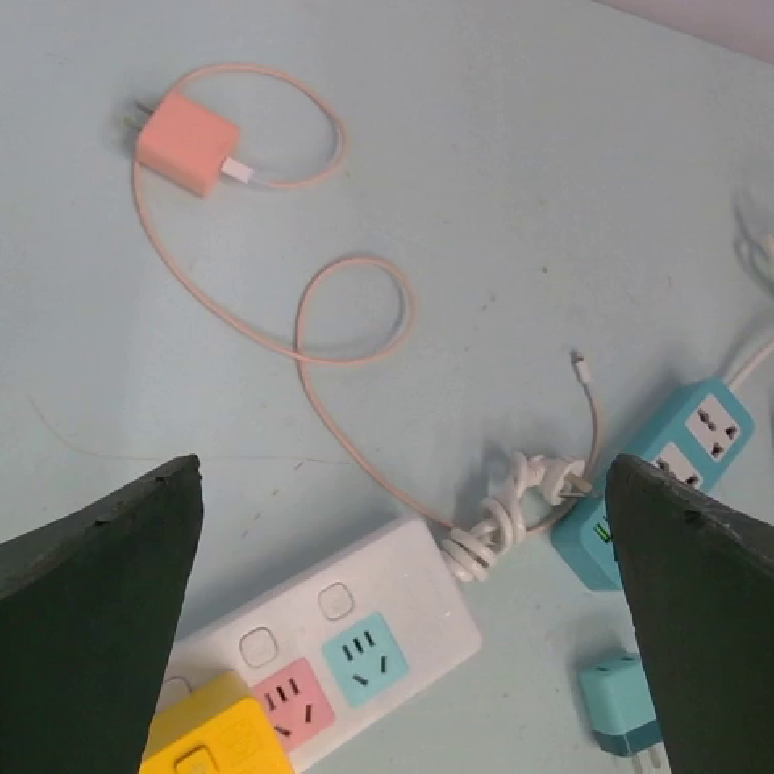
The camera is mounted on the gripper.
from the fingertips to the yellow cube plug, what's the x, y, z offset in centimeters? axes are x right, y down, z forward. (-7.0, 10.8, 10.1)
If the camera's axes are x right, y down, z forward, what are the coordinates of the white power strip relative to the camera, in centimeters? (-3.1, 12.2, 33.4)
